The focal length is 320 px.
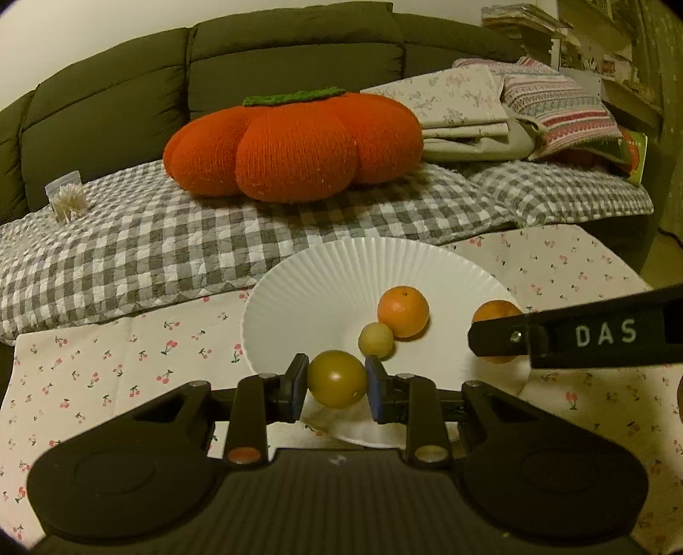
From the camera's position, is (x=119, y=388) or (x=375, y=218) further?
(x=375, y=218)

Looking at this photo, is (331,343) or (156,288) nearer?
(331,343)

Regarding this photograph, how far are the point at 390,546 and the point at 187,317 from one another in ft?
0.94

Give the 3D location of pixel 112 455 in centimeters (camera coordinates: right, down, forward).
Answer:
(-4.9, 3.7, 5.0)

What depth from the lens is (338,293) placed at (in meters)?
0.27

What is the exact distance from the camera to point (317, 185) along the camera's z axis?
0.989 ft

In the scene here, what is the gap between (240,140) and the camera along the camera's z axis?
0.28 m

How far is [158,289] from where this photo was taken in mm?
282

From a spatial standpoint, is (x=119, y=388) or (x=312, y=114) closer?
(x=119, y=388)

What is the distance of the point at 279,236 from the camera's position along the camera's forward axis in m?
0.32

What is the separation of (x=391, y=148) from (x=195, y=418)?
322mm

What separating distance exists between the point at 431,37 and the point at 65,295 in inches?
40.28

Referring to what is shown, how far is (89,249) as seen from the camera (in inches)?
11.02

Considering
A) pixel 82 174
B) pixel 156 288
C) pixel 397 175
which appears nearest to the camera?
pixel 156 288

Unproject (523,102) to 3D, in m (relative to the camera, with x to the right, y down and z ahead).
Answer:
(0.373, -0.369, 0.478)

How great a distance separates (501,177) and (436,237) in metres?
0.25

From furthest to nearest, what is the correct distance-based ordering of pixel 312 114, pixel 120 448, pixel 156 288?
pixel 312 114
pixel 156 288
pixel 120 448

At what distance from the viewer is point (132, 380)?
22.0 cm

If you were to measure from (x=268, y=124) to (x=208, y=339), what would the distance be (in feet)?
0.71

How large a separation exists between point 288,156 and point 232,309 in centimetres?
15.3

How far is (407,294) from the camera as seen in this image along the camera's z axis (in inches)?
9.29

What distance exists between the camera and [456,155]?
49.9 cm

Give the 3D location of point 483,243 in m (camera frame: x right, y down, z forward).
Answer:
(0.165, -0.049, 0.332)
